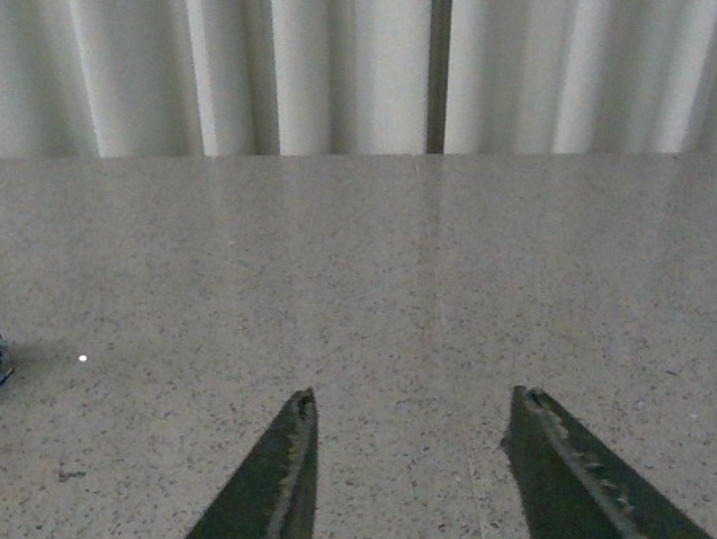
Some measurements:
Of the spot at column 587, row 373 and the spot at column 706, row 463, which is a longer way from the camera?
Probably the spot at column 587, row 373.

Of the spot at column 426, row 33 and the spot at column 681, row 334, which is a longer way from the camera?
Probably the spot at column 426, row 33.

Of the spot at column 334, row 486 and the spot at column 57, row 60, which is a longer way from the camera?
Probably the spot at column 57, row 60.

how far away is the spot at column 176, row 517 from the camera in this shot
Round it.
Maybe 11 inches.

